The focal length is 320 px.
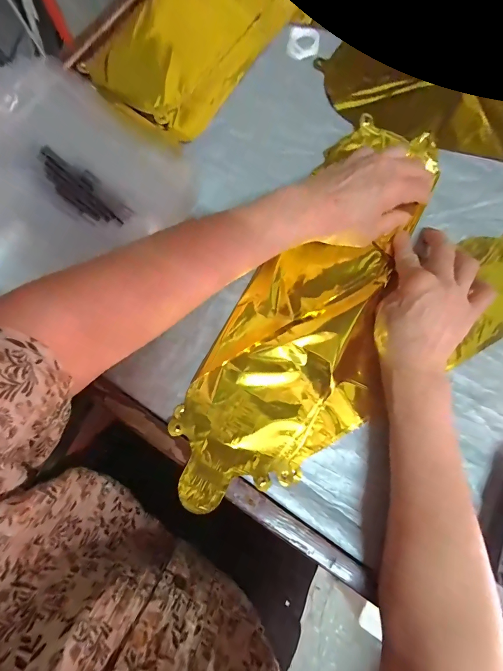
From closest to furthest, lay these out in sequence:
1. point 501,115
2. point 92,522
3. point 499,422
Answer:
point 92,522 < point 499,422 < point 501,115

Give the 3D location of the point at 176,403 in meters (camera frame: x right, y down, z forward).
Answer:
(-0.072, 0.065, 0.303)

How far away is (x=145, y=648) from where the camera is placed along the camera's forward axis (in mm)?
204

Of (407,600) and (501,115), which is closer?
(407,600)

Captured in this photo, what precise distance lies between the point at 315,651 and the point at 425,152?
1.21 meters

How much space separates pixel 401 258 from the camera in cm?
32.0

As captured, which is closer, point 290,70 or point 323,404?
point 323,404

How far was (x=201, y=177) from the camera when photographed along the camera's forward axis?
0.35 metres

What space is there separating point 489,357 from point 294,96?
373mm

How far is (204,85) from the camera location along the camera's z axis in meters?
0.38

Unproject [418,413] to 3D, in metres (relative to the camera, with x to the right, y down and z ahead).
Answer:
(0.137, 0.064, 0.260)

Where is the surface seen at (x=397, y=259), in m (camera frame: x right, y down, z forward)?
(0.150, -0.078, 0.326)

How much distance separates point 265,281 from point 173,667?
0.31m

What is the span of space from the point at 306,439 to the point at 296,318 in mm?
120

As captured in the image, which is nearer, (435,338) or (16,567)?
(16,567)

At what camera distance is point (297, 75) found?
389 mm

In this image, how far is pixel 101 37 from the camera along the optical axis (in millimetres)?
377

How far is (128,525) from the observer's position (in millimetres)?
300

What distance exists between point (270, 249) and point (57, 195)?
0.25 meters

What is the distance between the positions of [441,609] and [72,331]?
0.32m

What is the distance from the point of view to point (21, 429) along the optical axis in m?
0.19

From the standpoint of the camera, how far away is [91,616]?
19.1cm

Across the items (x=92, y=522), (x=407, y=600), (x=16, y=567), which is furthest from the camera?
(x=92, y=522)
